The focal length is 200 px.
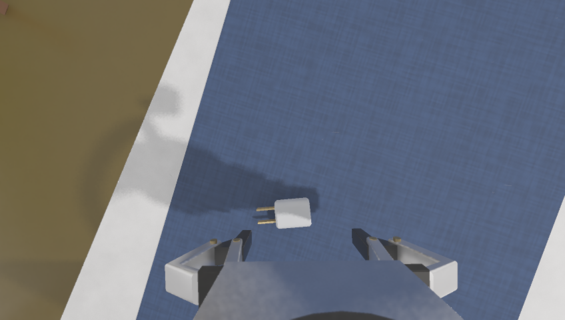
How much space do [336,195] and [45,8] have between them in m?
1.44

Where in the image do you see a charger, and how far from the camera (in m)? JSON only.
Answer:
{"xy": [290, 213], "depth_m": 0.183}

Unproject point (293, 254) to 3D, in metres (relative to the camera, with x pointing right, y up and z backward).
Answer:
(0.011, -0.097, -0.201)

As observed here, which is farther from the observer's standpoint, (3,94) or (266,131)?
(3,94)

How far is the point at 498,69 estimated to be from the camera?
18.6cm

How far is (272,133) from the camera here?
19.9cm

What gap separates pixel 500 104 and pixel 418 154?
3.52 inches

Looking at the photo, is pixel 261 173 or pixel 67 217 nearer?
pixel 261 173

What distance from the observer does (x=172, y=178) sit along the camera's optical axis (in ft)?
0.68

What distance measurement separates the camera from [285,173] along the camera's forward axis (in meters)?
0.20

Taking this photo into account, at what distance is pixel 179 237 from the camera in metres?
0.21

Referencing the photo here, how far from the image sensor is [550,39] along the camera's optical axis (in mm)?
183

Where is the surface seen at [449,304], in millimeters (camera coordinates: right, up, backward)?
(165, -143, -194)

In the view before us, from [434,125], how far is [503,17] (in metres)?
0.12

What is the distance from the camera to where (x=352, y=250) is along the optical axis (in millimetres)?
198

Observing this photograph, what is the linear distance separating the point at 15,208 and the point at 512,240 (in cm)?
158.5

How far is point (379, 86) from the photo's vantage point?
19.2 centimetres
